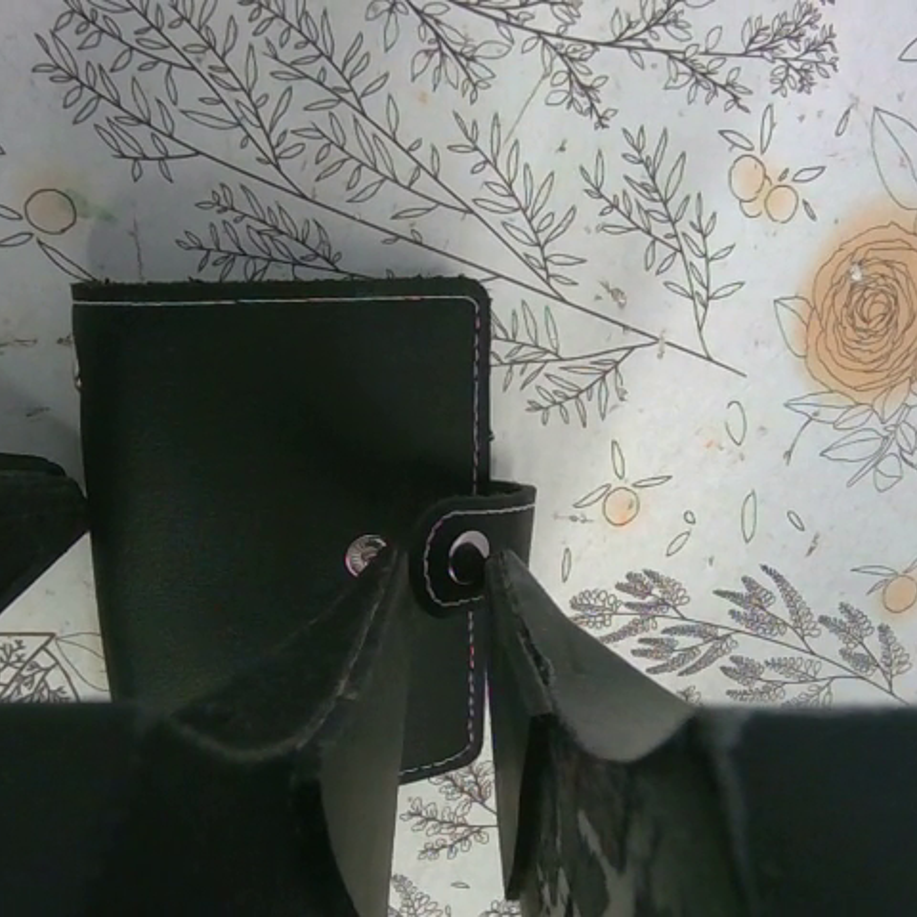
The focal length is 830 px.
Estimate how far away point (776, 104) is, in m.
0.17
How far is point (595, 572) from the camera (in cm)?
19.6
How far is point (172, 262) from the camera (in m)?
0.15
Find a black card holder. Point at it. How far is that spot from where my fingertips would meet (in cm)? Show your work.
Where the fingertips would meet: pixel (446, 569), depth ≈ 14.9 cm
Black card holder: pixel (289, 396), depth ≈ 15.0 cm
Forward = object depth − fingertip depth = 15.0 − 14.9 = 0.1 cm
Right of the fingertips ≈ -2.9 cm
Down from the fingertips ≈ -3.1 cm
Straight-line distance = √(forward² + right² + down²) = √(0.1² + (-2.9)² + (-3.1)²) = 4.2 cm
